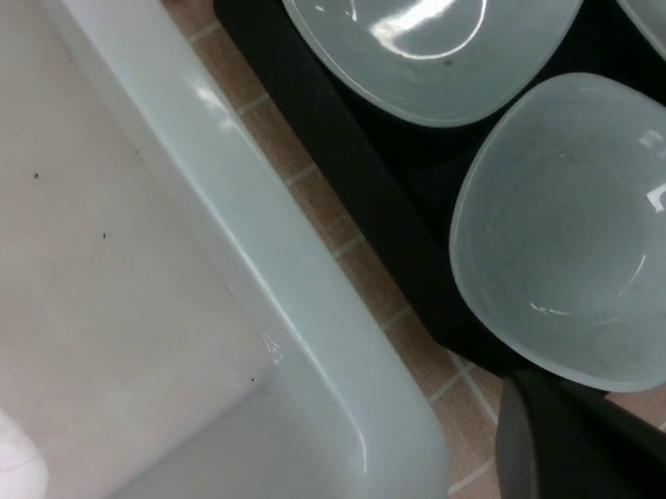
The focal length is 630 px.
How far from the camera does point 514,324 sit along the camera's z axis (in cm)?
28.5

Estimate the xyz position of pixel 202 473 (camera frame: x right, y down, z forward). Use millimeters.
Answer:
(-59, 102, 283)

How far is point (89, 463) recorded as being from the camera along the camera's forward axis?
0.907 ft

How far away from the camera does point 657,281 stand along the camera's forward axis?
0.30 metres

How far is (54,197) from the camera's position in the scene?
0.28m

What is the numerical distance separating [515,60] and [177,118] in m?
0.19

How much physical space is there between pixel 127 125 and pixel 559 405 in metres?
0.24

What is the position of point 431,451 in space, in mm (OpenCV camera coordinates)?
(24, 50, 154)

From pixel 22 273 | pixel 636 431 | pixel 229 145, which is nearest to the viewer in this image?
pixel 636 431

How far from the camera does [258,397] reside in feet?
0.94

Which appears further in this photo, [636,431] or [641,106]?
[641,106]

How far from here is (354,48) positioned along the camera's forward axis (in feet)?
0.95

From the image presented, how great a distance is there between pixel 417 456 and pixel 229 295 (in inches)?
6.03

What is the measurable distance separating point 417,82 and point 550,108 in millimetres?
61

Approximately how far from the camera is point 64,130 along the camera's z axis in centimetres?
28.1

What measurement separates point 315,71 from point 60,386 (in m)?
0.18

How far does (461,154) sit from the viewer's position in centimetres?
30.1

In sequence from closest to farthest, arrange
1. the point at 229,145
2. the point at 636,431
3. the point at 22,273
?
the point at 636,431 → the point at 229,145 → the point at 22,273

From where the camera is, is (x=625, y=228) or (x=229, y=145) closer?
(x=229, y=145)

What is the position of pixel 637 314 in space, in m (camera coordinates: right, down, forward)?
(0.141, 0.030, 0.296)

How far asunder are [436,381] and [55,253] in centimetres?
18.4

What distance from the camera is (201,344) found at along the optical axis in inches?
11.21

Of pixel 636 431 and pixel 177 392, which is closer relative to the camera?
pixel 636 431
